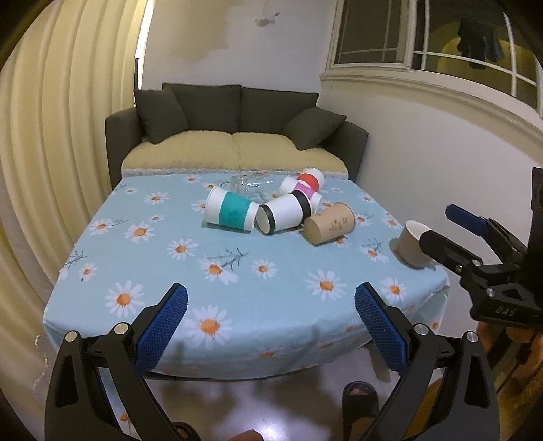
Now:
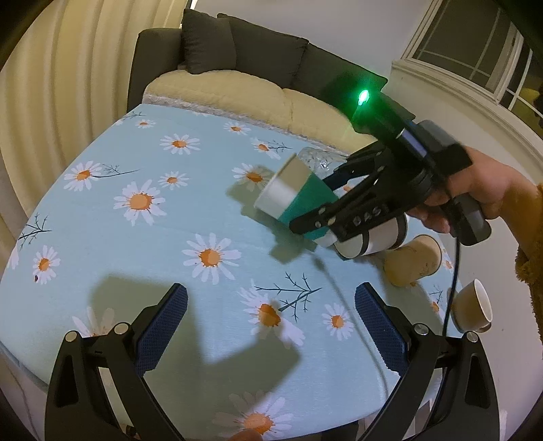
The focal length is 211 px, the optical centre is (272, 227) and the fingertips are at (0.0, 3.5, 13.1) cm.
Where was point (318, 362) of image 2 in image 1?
[248, 290]
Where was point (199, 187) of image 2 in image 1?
[172, 218]
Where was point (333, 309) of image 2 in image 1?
[259, 262]
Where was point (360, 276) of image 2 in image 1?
[280, 242]
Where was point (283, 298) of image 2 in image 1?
[223, 260]
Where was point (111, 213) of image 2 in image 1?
[123, 240]
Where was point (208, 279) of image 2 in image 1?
[180, 258]
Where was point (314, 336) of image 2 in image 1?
[245, 277]
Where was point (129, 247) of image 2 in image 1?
[137, 253]
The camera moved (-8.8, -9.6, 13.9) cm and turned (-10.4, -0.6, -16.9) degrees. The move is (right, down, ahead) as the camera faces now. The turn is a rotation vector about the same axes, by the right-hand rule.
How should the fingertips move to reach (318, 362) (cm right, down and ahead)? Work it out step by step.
Same point in image 1: (248, 290)
Lens distortion: too large to triangulate
Depth ≈ 15.6 cm
Right of the camera ≈ 4.0 cm
Down from the camera ≈ 12.0 cm
From the fingertips = (right, down, depth) − fingertips = (4.0, 12.0, 15.6) − (0.0, 3.5, 13.1) = (4.0, 8.5, 2.5) cm
Between the fingers? no
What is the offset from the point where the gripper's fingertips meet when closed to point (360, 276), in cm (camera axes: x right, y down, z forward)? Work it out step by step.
Same point in image 1: (280, 242)
Lens distortion: too large to triangulate
Depth ≈ 24.3 cm
Right of the camera ≈ 11.0 cm
Down from the camera ≈ 6.2 cm
From the fingertips = (right, down, depth) − fingertips = (11.0, 6.2, 24.3) − (0.0, 3.5, 13.1) = (11.0, 2.7, 11.2) cm
Between the fingers? no
